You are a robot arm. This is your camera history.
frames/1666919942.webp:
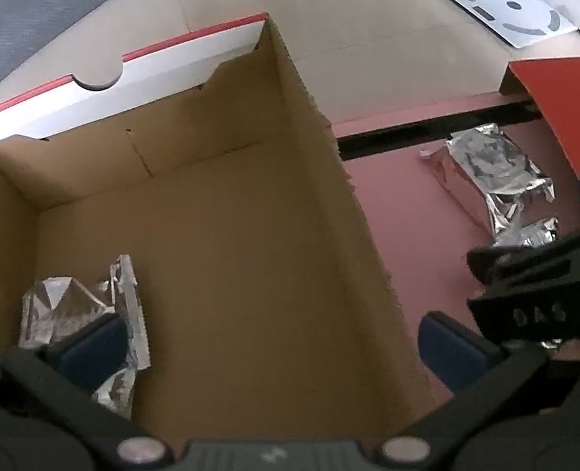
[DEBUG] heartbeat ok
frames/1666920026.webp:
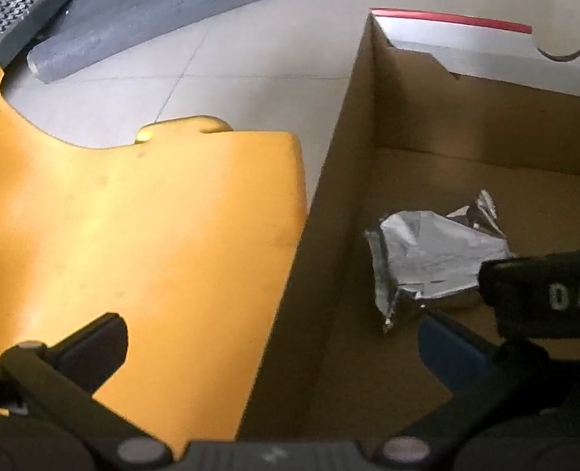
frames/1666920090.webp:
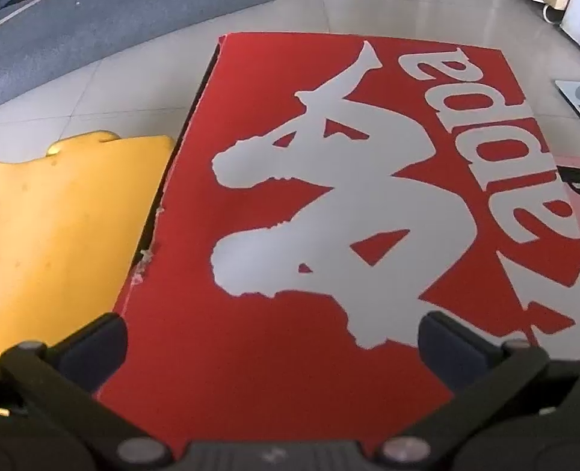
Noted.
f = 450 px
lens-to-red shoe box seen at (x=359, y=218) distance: 22.9 centimeters
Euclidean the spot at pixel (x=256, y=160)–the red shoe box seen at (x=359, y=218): 7.1 centimeters
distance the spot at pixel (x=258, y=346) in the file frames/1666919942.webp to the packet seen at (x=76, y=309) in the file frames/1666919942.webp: 12.2 centimeters
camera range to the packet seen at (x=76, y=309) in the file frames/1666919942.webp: 27.0 centimeters
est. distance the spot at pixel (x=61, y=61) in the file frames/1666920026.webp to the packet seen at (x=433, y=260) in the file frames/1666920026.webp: 94.7 centimeters
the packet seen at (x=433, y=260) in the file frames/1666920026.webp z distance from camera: 24.5 centimeters
